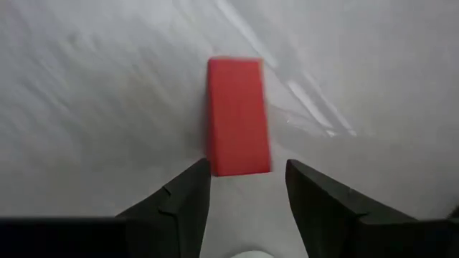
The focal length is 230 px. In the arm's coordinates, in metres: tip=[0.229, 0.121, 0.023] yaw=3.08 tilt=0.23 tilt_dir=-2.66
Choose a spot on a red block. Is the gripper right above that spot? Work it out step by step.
Red block: at (238, 140)
Going straight down, the gripper lands at: (250, 168)
Error right in the image ~ -0.006 m
Error up in the image ~ 0.013 m
Image right, in the arm's axes = (cos(yaw), sin(yaw)) = (cos(3.08), sin(3.08)) = (-0.998, 0.062)
Image up, in the arm's axes = (-sin(yaw), cos(yaw)) = (-0.062, -0.998)
Move = error right * image right + error up * image up = -0.006 * (-0.998, 0.062) + 0.013 * (-0.062, -0.998) = (0.005, -0.013) m
New position = tip + move = (0.229, 0.121) + (0.005, -0.013) = (0.234, 0.108) m
Length of the move = sqrt(0.005**2 + (-0.013)**2) = 0.014 m
Lined up (within 0.02 m)? 0.014 < 0.02, so yes
